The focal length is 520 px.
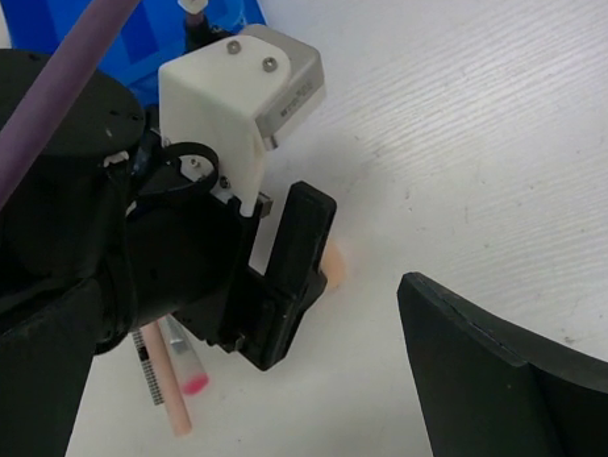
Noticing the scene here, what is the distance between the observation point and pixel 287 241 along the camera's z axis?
0.245 m

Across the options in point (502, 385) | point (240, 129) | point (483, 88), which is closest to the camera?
point (502, 385)

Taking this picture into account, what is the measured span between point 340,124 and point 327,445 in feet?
0.730

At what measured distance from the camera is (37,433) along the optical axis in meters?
0.105

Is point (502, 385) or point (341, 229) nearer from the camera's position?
point (502, 385)

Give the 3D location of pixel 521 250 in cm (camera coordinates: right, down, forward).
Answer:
(13.6, 1.4, 33.5)

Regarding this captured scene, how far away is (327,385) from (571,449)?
1.004 feet

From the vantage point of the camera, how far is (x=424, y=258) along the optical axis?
34.9 cm

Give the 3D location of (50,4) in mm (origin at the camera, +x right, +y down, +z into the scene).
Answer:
(-212, -188, 416)

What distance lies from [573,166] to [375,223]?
125mm

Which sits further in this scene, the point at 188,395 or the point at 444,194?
the point at 188,395

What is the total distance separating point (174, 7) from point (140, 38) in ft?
0.132

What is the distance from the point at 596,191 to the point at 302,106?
8.39 inches

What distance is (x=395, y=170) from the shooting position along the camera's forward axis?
13.93 inches

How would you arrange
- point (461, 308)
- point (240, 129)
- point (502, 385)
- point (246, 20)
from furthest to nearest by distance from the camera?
point (246, 20), point (240, 129), point (461, 308), point (502, 385)

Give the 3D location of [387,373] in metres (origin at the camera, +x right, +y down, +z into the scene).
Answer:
(0.056, 0.097, 0.354)

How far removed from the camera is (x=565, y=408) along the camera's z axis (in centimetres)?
7.0

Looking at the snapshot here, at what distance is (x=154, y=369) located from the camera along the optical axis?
1.274 feet

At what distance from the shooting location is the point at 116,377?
1.326 feet

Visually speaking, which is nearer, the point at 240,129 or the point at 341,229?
the point at 240,129

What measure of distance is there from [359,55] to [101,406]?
333 millimetres

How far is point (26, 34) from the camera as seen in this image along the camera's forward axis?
1.234ft

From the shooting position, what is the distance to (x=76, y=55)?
9.9 centimetres
